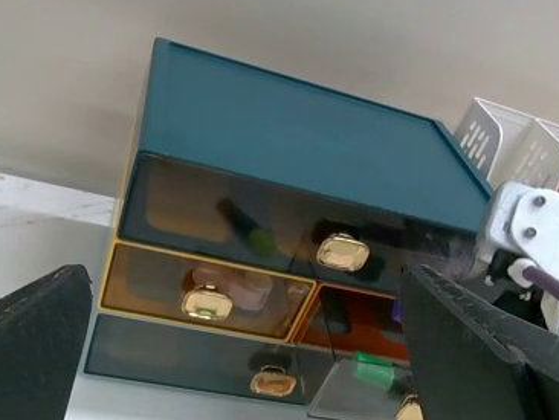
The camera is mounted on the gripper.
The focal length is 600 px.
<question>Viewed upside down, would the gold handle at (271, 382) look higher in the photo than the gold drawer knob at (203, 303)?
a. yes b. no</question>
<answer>a. yes</answer>
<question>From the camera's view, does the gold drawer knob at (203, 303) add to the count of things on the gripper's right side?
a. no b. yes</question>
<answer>a. no</answer>
